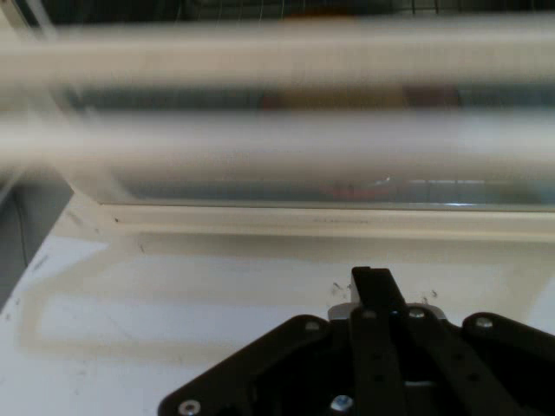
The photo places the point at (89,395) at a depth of 426 mm.
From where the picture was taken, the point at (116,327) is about 459 mm away.
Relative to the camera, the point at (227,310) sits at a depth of 454 mm.
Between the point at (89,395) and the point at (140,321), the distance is 69 mm.
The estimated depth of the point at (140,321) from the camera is 458 mm.
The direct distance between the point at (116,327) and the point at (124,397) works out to 63 mm.
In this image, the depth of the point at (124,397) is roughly 422 mm.
